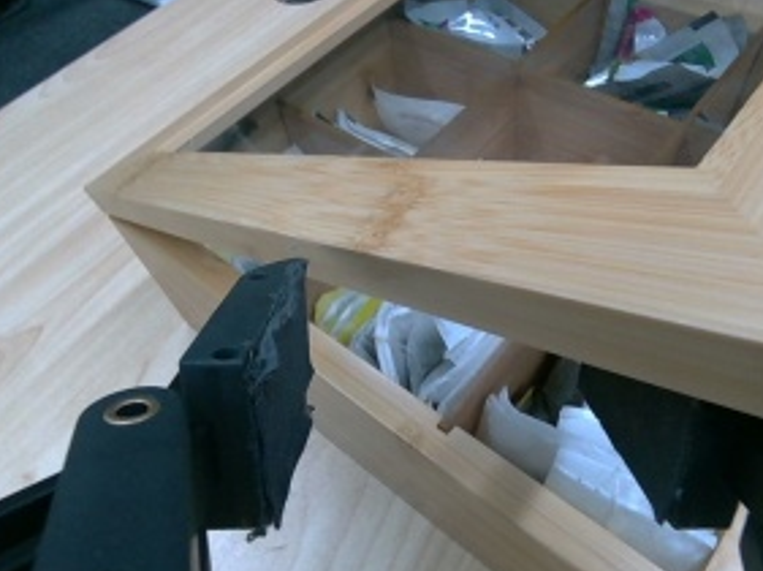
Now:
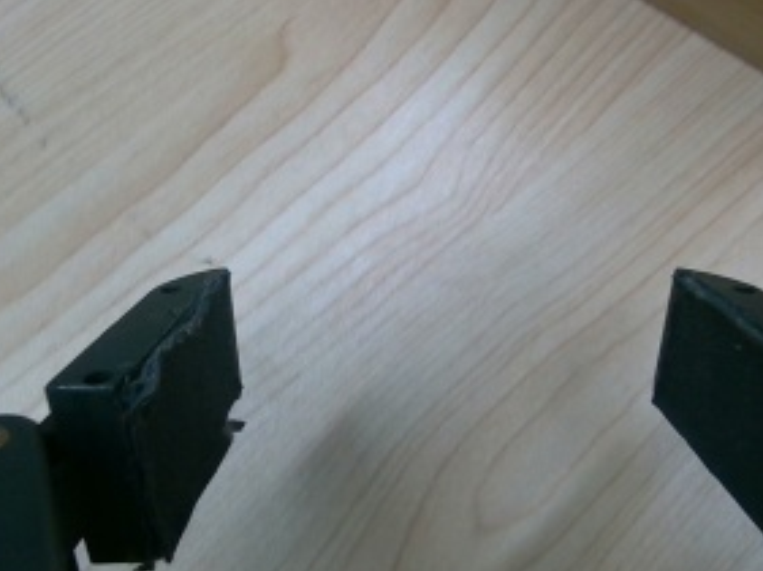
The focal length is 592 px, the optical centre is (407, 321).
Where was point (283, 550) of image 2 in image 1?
out of view
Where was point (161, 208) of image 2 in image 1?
out of view
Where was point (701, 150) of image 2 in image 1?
out of view
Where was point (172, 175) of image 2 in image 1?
out of view
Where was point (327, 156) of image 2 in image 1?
out of view
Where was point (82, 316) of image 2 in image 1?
out of view
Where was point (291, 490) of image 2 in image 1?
out of view
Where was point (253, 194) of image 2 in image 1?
out of view
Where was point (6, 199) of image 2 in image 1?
out of view
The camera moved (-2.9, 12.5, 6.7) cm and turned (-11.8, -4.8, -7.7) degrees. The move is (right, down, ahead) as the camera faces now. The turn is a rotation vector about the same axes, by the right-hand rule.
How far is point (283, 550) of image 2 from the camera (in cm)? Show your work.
Same point in image 1: out of view, so can't triangulate
Estimated depth ≈ 11.1 cm
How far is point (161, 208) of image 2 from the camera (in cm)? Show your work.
Same point in image 1: out of view, so can't triangulate
Estimated depth ≈ 14.5 cm
